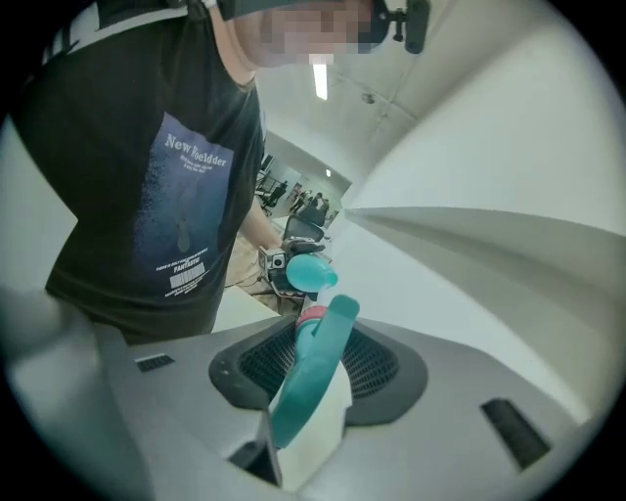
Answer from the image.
**Compute the depth of pixel 308,258 in camera coordinates. Give it in mm. A rough figure will do.**
283 millimetres

**Compute the depth of pixel 348,286 in camera coordinates. Give it in mm. A rough figure will do.**
1044 millimetres

**Compute the depth of pixel 403,137 in camera coordinates. Give it in mm. A rough figure will do.**
1542 millimetres

**Compute the depth of pixel 443,156 in camera coordinates. Give it in mm. A rough figure will do.**
453 millimetres

**Compute the depth of pixel 249,267 in camera coordinates. Give it in mm. A rough figure will do.**
1962 millimetres

**Compute the depth of pixel 350,134 in camera coordinates. Give it in mm. A rough figure will do.**
2812 millimetres

